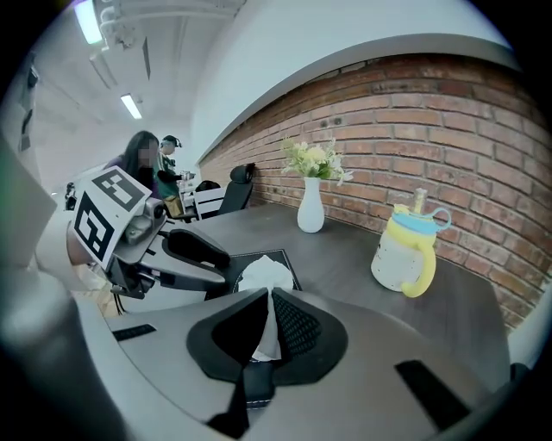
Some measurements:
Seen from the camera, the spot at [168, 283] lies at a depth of 11.4 cm.
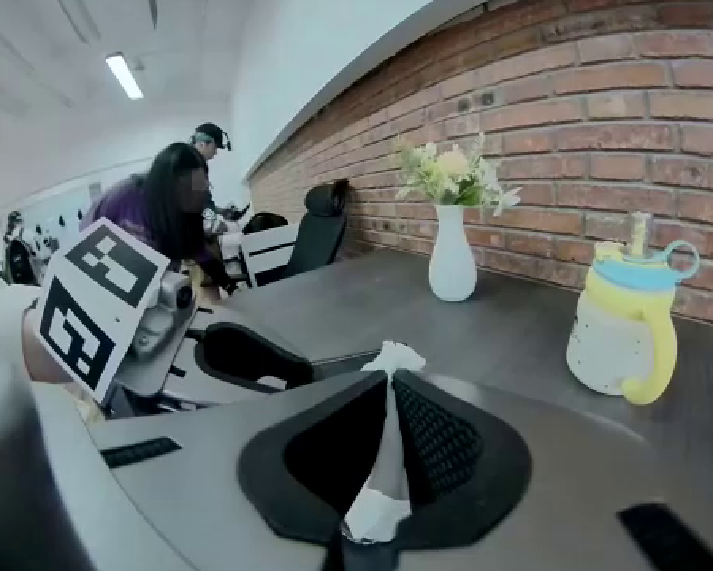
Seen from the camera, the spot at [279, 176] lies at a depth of 207.4 cm.
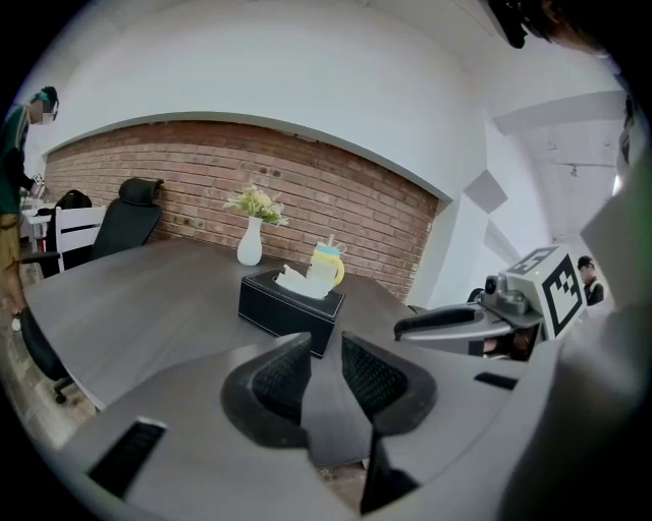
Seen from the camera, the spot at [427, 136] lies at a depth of 67.0 cm.
